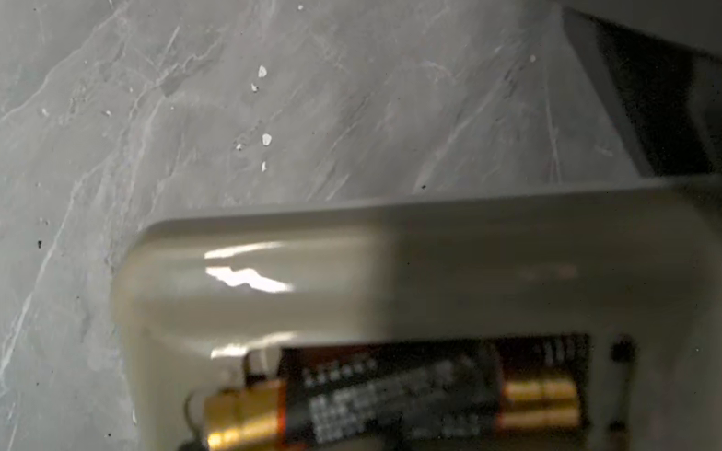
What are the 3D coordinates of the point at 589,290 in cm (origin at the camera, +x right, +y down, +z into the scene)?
(3.1, 0.7, 9.3)

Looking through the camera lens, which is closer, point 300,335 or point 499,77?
point 300,335

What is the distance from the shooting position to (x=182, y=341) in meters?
0.09

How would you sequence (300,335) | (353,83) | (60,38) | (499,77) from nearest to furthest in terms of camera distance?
(300,335) < (60,38) < (353,83) < (499,77)

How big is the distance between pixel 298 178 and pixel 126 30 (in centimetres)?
9.4

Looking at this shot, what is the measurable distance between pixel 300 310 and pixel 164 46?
181 millimetres

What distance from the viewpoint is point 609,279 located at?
9.2cm

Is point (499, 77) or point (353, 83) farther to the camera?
point (499, 77)

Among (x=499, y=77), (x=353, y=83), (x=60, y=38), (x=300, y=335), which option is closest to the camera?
(x=300, y=335)

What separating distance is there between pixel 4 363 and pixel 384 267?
224mm

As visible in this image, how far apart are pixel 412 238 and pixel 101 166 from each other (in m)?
0.19

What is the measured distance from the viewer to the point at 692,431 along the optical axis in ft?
0.34

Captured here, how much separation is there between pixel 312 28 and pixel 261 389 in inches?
7.48

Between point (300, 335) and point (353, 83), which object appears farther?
point (353, 83)

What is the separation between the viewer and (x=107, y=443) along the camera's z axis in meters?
0.27

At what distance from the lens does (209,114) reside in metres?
0.25

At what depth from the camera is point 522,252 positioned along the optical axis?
9.2cm

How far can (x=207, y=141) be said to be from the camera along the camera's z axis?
0.837 ft

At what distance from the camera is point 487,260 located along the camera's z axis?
92 millimetres

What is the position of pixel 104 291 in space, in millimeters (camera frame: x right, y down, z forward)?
(-108, 25, 257)

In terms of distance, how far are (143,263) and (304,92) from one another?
18.1cm

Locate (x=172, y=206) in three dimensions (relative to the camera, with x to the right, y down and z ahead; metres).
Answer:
(-0.080, -0.008, 0.257)

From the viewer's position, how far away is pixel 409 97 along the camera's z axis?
0.28 meters
